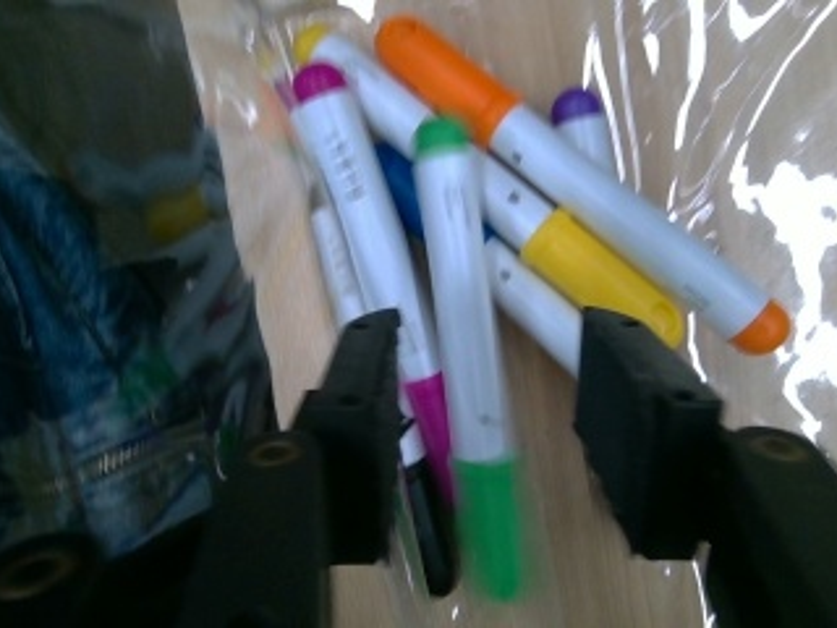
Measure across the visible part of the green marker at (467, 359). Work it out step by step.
True size ≈ 1.5 cm
Edges: (442, 363), (499, 356)
Size in the image = √((499 − 442)² + (363 − 356)²) = 57 px
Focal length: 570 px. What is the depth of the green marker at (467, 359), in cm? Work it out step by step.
Depth = focal length × true size ÷ size in the image = 570 × 1.5 ÷ 57 = 15.0 cm
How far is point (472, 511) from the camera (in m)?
0.16
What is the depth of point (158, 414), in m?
0.23
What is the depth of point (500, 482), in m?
0.15
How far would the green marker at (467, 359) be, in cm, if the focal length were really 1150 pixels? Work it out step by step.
Depth = focal length × true size ÷ size in the image = 1150 × 1.5 ÷ 57 = 30.3 cm
